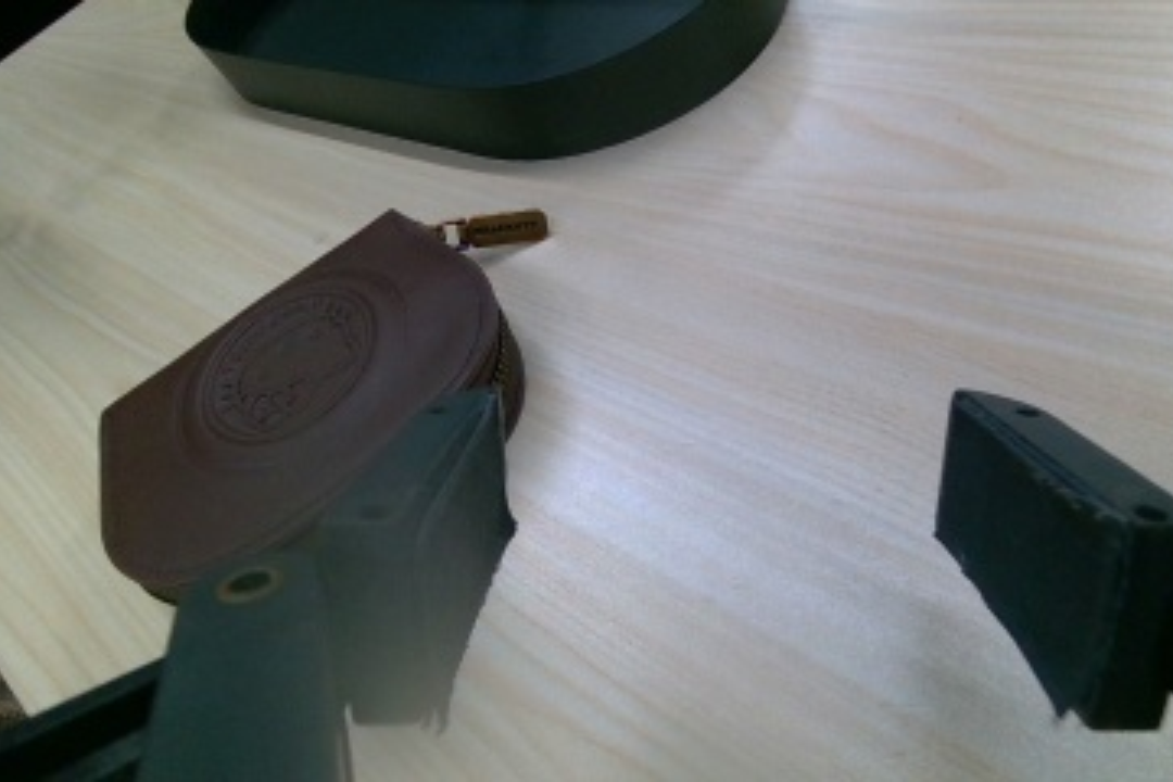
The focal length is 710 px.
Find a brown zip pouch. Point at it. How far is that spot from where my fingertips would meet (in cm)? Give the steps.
Where the fingertips would meet: pixel (716, 432), depth ≈ 11.2 cm
Brown zip pouch: pixel (242, 434), depth ≈ 16.8 cm
Forward = object depth − fingertip depth = 16.8 − 11.2 = 5.6 cm
Right of the fingertips ≈ -10.8 cm
Down from the fingertips ≈ 0.4 cm
Distance = √(forward² + right² + down²) = √(5.6² + (-10.8)² + 0.4²) = 12.2 cm
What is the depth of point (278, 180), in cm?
28.3
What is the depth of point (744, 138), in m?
0.222
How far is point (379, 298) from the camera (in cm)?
18.4
